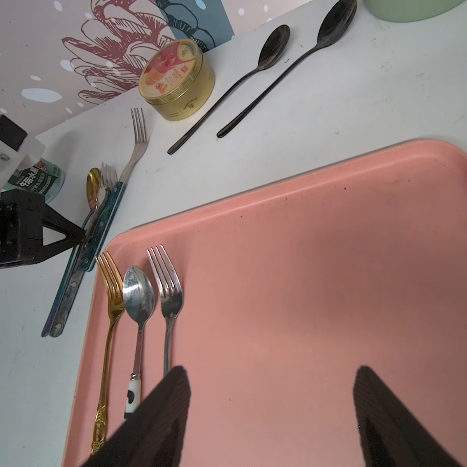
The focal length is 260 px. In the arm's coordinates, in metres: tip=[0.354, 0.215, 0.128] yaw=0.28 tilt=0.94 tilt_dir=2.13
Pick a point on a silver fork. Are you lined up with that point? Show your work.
Silver fork: pixel (166, 278)
Where the gripper would land if lowered straight down: (326, 370)
Offset right in the picture ≈ -0.158 m
Offset up in the picture ≈ 0.077 m
Picture right, in the arm's axes = (cos(yaw), sin(yaw)) = (cos(0.28), sin(0.28)) = (0.961, 0.276)
Picture up, in the arm's axes = (-sin(yaw), cos(yaw)) = (-0.276, 0.961)
Move = offset right · picture right + offset up · picture up = -0.158 · (0.961, 0.276) + 0.077 · (-0.276, 0.961) = (-0.173, 0.030) m
Target = tip + move = (0.354, 0.215) + (-0.173, 0.030) = (0.181, 0.245) m
Length of the move = √((-0.173)² + 0.030²) = 0.176 m
Lined up (within 0.02 m)? 0.176 ≥ 0.02, so no
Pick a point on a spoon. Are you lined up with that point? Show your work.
Spoon: pixel (278, 39)
Where the gripper would land if lowered straight down: (326, 370)
Offset right in the picture ≈ -0.029 m
Offset up in the picture ≈ 0.350 m
Picture right, in the arm's axes = (cos(yaw), sin(yaw)) = (cos(0.28), sin(0.28)) = (0.961, 0.276)
Picture up, in the arm's axes = (-sin(yaw), cos(yaw)) = (-0.276, 0.961)
Move = offset right · picture right + offset up · picture up = -0.029 · (0.961, 0.276) + 0.350 · (-0.276, 0.961) = (-0.124, 0.328) m
Target = tip + move = (0.354, 0.215) + (-0.124, 0.328) = (0.230, 0.543) m
Length of the move = √((-0.124)² + 0.328²) = 0.351 m
Lined up (within 0.02 m)? 0.351 ≥ 0.02, so no
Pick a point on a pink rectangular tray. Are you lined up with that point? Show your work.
Pink rectangular tray: pixel (356, 265)
Where the gripper would land if lowered straight down: (326, 370)
Offset right in the picture ≈ 0.030 m
Offset up in the picture ≈ 0.072 m
Picture right, in the arm's axes = (cos(yaw), sin(yaw)) = (cos(0.28), sin(0.28)) = (0.961, 0.276)
Picture up, in the arm's axes = (-sin(yaw), cos(yaw)) = (-0.276, 0.961)
Move = offset right · picture right + offset up · picture up = 0.030 · (0.961, 0.276) + 0.072 · (-0.276, 0.961) = (0.009, 0.077) m
Target = tip + move = (0.354, 0.215) + (0.009, 0.077) = (0.363, 0.292) m
Length of the move = √(0.009² + 0.077²) = 0.078 m
Lined up (within 0.02 m)? 0.078 ≥ 0.02, so no
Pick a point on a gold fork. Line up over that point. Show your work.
Gold fork: pixel (107, 266)
Where the gripper would land if lowered straight down: (326, 370)
Offset right in the picture ≈ -0.232 m
Offset up in the picture ≈ 0.092 m
Picture right, in the arm's axes = (cos(yaw), sin(yaw)) = (cos(0.28), sin(0.28)) = (0.961, 0.276)
Picture up, in the arm's axes = (-sin(yaw), cos(yaw)) = (-0.276, 0.961)
Move = offset right · picture right + offset up · picture up = -0.232 · (0.961, 0.276) + 0.092 · (-0.276, 0.961) = (-0.248, 0.024) m
Target = tip + move = (0.354, 0.215) + (-0.248, 0.024) = (0.106, 0.239) m
Length of the move = √((-0.248)² + 0.024²) = 0.249 m
Lined up before moving (within 0.02 m)? 0.249 ≥ 0.02, so no
